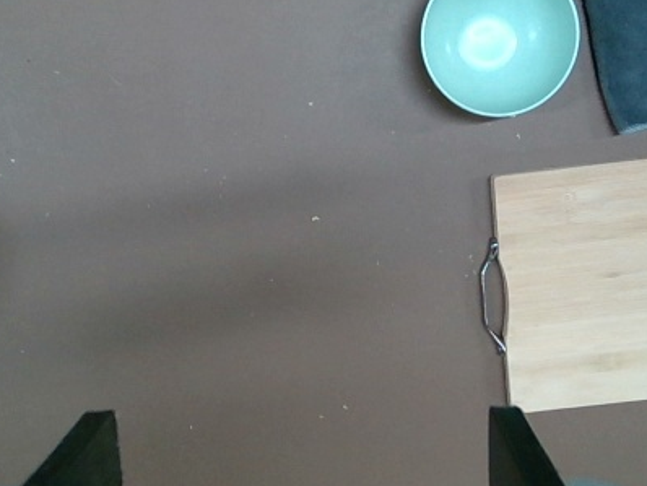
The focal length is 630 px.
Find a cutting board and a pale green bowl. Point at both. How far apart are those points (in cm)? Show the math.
Cutting board: at (629, 285), depth ≈ 59.9 cm
Pale green bowl: at (499, 20), depth ≈ 56.3 cm
Difference in the image plane ≈ 27.8 cm
Depth difference = 59.9 − 56.3 = 3.6 cm
Distance = √(difference in the image plane² + depth difference²) = √(27.8² + 3.6²) = 28.0 cm
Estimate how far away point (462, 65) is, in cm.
56.8
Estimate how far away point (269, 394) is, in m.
0.623
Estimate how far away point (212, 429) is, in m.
0.628
